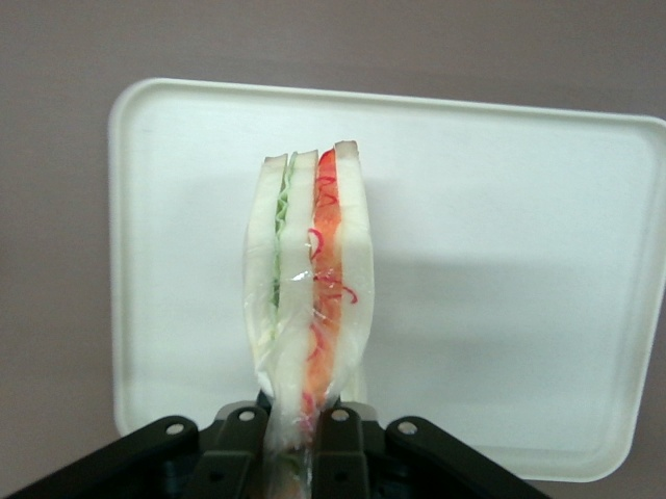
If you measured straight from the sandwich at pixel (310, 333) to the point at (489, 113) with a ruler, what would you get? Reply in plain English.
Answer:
About 21.5 cm, straight-line.
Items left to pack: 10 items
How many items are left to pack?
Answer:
10 items
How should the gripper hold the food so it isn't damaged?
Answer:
Grip it gently, since it is soft and squeezing hard could crush it or push the filling out.
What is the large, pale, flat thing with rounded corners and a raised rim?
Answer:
It looks like a white plastic tray.
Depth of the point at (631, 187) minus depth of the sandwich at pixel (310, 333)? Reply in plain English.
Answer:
Depth difference is 14.7 cm.
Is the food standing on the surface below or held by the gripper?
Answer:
It appears to be held between the gripper's black fingers.
